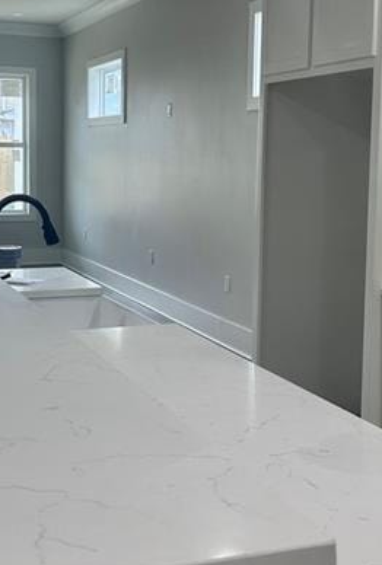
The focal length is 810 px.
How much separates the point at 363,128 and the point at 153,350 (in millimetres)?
2268

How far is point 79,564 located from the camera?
622mm

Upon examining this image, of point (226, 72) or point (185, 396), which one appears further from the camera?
point (226, 72)

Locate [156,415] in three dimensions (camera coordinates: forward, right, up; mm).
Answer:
(965, -40, -154)

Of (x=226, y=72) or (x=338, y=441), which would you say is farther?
(x=226, y=72)

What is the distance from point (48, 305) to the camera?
3.25 m

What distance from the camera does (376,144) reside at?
118 inches

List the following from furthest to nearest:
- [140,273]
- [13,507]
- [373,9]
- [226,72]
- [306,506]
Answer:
1. [140,273]
2. [226,72]
3. [373,9]
4. [306,506]
5. [13,507]

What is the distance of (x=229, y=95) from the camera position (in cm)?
552

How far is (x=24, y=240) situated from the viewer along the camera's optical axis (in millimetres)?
9778

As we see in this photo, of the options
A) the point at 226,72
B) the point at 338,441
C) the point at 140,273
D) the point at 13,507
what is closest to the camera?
the point at 13,507

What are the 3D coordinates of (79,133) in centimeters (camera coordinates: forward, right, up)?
(905, -126, 169)

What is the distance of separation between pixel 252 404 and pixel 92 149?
288 inches

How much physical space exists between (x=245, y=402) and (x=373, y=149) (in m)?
1.70

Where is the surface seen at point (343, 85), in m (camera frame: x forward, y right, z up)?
(3.79, 0.72, 0.93)

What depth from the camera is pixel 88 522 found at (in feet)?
2.25

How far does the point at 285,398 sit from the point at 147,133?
5.66 metres

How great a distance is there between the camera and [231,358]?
1917mm

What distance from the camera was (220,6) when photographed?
559 cm

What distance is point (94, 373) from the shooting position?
117cm

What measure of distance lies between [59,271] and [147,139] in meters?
3.39

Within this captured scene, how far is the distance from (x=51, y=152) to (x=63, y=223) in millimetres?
878

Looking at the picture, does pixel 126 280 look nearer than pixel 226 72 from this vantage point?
No
